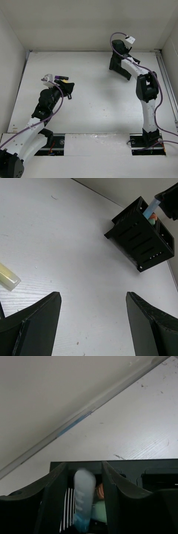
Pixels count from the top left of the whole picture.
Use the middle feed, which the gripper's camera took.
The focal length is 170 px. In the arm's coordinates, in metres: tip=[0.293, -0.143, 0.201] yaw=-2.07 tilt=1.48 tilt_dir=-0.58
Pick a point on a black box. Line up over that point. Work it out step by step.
Black box: pixel (138, 240)
Going straight down, the gripper lands at: (18, 335)
Gap right in the image ~ 0.258 m
Gap up in the image ~ 0.300 m
Image right, in the arm's axes = (cos(yaw), sin(yaw)) = (cos(-2.07), sin(-2.07)) = (-0.479, -0.878)
Image up, in the arm's axes = (-sin(yaw), cos(yaw)) = (0.878, -0.479)
Move = gap right * image right + gap up * image up = 0.258 * (-0.479, -0.878) + 0.300 * (0.878, -0.479) = (0.140, -0.370) m
Target = tip + move = (0.293, -0.143) + (0.140, -0.370) = (0.433, -0.513) m
Length of the move = sqrt(0.140**2 + (-0.370)**2) = 0.396 m
Lined up before moving (within 0.02 m)? 0.396 >= 0.02, so no
